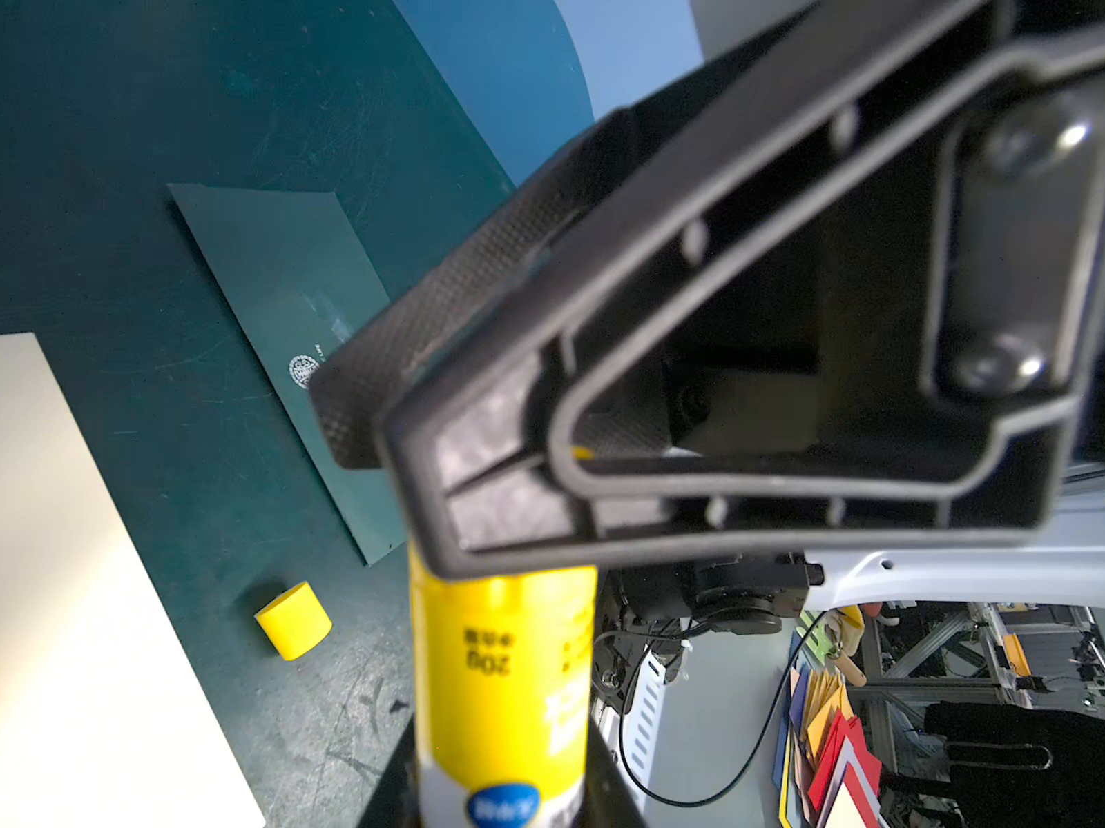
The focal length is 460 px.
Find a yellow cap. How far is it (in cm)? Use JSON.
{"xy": [296, 625], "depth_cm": 21.3}
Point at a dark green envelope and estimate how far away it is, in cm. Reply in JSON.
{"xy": [282, 251], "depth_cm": 27.8}
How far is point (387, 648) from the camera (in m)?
0.256
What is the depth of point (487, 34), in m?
0.432
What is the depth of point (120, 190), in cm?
23.0
